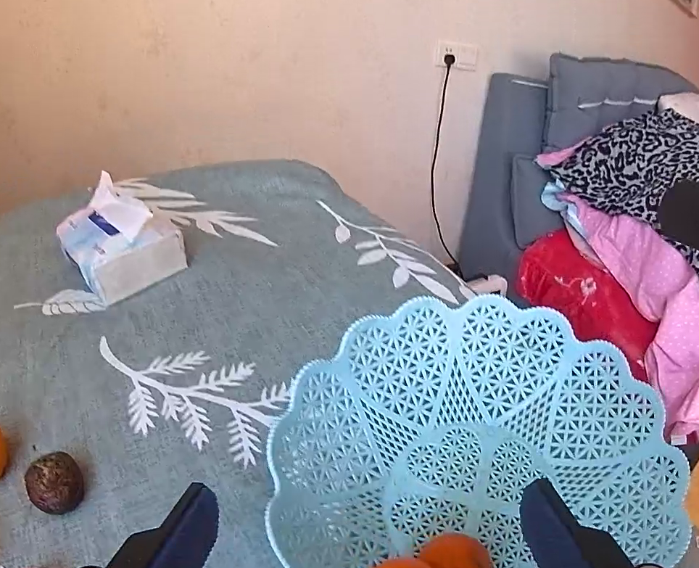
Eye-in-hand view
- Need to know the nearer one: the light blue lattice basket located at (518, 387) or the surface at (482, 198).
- The light blue lattice basket located at (518, 387) is closer to the camera.
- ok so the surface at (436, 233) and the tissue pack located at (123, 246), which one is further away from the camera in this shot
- The farther one is the surface at (436, 233).
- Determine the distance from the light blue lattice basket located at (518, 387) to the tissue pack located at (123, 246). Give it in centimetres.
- Looks like 33.1 centimetres.
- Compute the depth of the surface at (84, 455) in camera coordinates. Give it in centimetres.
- Estimated at 23.1 centimetres.
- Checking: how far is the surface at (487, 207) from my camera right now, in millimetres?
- About 1587 millimetres.
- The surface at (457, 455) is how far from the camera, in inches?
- 9.9 inches.
